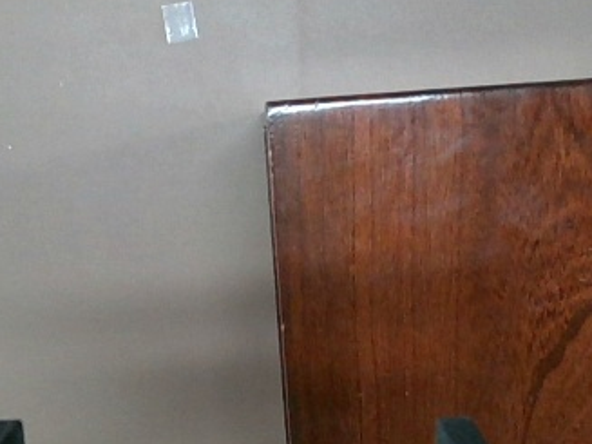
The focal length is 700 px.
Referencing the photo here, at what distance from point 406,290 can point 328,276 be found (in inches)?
1.57

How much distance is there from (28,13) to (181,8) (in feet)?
0.394

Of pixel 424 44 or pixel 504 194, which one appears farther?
pixel 424 44

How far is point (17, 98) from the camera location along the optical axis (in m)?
0.534

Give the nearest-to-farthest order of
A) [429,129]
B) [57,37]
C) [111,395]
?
1. [429,129]
2. [57,37]
3. [111,395]

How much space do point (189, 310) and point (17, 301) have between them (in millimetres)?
139

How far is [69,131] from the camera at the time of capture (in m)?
0.540

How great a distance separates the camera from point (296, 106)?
344 millimetres

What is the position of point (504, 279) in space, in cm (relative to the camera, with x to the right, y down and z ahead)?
(10.4, 2.9, 36.0)

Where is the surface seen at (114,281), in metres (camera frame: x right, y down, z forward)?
(-0.145, 0.048, 0.557)

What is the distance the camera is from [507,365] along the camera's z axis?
1.199ft

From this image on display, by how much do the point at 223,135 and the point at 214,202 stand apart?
0.175ft

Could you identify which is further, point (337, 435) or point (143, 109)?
point (143, 109)

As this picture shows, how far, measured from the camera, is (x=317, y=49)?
1.792 feet

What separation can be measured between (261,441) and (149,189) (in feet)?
0.737

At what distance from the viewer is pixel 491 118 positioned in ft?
1.147

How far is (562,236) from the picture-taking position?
359mm

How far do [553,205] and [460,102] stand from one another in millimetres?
70

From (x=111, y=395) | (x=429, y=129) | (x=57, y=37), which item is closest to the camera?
(x=429, y=129)

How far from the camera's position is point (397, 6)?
54.7 cm

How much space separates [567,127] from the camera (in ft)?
1.158

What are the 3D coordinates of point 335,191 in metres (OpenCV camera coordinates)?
(0.019, -0.015, 0.348)

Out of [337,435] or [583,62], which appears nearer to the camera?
[337,435]
